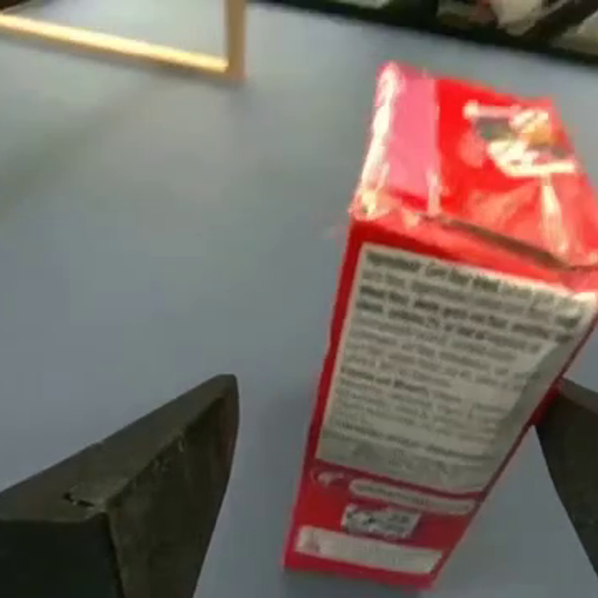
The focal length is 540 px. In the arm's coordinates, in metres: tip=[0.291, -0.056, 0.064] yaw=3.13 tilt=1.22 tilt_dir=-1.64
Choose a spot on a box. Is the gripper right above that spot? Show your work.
Box: pixel (485, 263)
Going straight down, the gripper lands at: (390, 397)
Error right in the picture ≈ 0.004 m
Error up in the picture ≈ -0.009 m (as if seen from straight overhead; perspective puts the point's pixel above the landing spot)
Picture right, in the arm's axes = (cos(yaw), sin(yaw)) = (cos(3.13), sin(3.13)) = (-1.000, 0.012)
Picture up, in the arm's axes = (-sin(yaw), cos(yaw)) = (-0.012, -1.000)
Move = error right × picture right + error up × picture up = 0.004 × (-1.000, 0.012) + (-0.009) × (-0.012, -1.000) = (-0.004, 0.009) m
New position = tip + move = (0.291, -0.056) + (-0.004, 0.009) = (0.287, -0.047) m
Distance to move = √((-0.004)² + 0.009²) = 0.010 m
Lined up (within 0.02 m)? 0.010 < 0.02, so yes
